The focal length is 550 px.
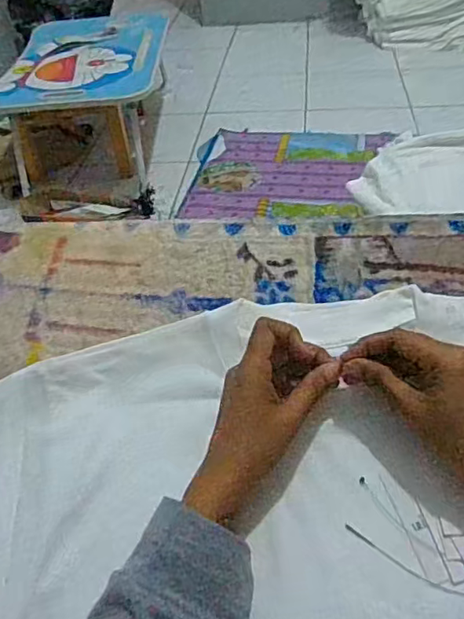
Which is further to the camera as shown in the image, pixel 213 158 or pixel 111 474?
pixel 213 158

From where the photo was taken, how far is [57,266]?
1.913 feet

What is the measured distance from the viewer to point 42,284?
1.864 feet

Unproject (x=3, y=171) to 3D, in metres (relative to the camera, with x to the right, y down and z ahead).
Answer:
(-0.636, -0.384, 1.519)

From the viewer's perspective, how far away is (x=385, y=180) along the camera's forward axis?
100.7 centimetres

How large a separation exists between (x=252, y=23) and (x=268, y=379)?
2.296 metres

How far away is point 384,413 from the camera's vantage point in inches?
15.98

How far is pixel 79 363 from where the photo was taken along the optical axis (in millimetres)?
474

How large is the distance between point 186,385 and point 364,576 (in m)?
0.194

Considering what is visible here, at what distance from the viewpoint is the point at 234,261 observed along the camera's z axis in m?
0.564

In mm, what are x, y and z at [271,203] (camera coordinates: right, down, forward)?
(89, -242, 1244)

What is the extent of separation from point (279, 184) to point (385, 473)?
3.411ft

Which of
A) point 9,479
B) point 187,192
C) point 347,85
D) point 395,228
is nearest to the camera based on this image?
point 9,479

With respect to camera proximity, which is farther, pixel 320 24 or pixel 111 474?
pixel 320 24

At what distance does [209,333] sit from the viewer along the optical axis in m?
0.479

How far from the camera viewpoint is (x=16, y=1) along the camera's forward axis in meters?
1.791

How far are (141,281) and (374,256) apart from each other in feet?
0.776

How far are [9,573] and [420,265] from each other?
0.431 metres

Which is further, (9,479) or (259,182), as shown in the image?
(259,182)

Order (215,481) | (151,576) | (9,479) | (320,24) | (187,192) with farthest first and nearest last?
1. (320,24)
2. (187,192)
3. (9,479)
4. (215,481)
5. (151,576)

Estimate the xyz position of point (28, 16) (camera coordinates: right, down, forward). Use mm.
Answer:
(-690, -993, 1832)

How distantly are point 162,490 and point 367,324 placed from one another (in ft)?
0.700

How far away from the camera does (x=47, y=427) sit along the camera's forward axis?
0.451 m
